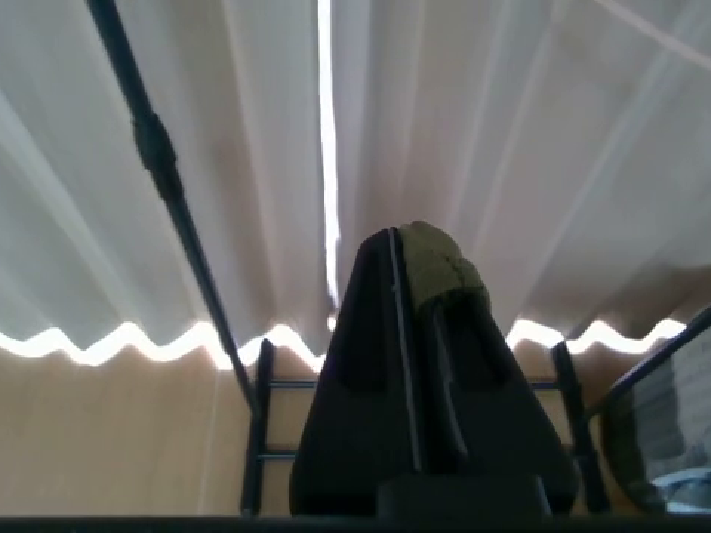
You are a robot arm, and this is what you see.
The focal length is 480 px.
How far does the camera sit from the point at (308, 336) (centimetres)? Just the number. 116.0
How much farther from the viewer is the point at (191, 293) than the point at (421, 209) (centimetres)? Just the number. 27.6
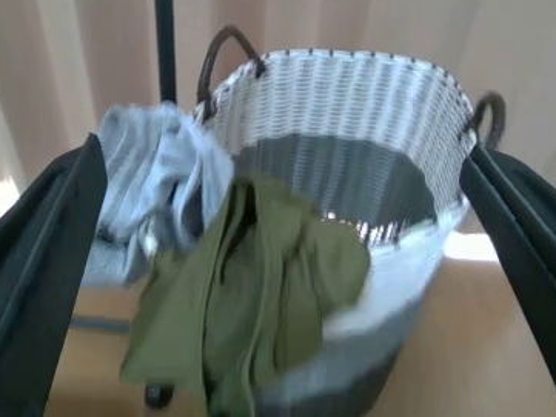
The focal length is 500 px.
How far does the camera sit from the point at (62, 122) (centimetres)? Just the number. 89.1
